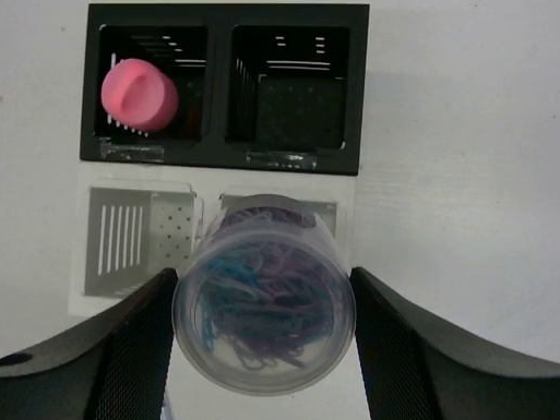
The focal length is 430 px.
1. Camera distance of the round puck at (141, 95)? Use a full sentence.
Seen from the camera, the round puck at (141, 95) lies at a depth of 10.2 in.
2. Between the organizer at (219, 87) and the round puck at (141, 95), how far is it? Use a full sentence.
The distance of the round puck at (141, 95) from the organizer at (219, 87) is about 1.9 in.
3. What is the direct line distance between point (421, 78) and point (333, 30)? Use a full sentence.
The 3D distance between point (421, 78) and point (333, 30) comes to 5.9 in.
